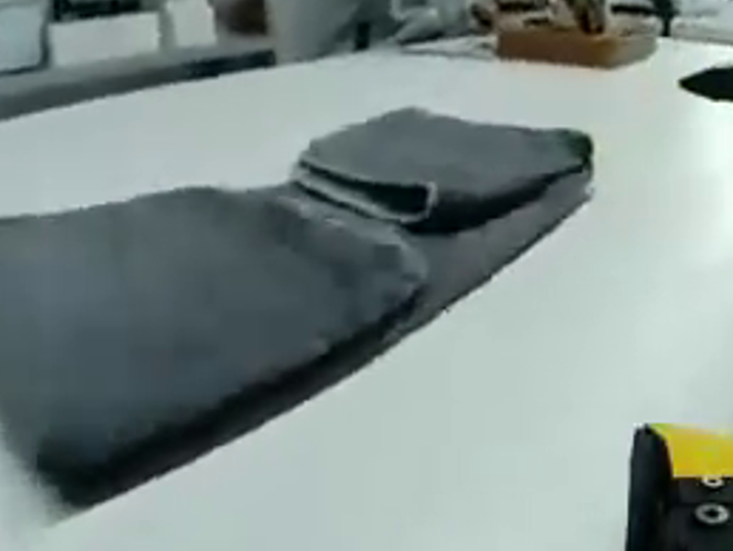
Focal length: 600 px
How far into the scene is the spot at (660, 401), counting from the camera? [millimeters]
In this image, the depth of the spot at (660, 401) is roughly 201 mm.
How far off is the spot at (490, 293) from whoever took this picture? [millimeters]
The spot at (490, 293) has a depth from the camera of 283 mm.
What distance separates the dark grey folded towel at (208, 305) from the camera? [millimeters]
The depth of the dark grey folded towel at (208, 305) is 236 mm.
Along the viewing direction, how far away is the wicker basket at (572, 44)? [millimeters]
The image puts the wicker basket at (572, 44) at a depth of 1008 mm.
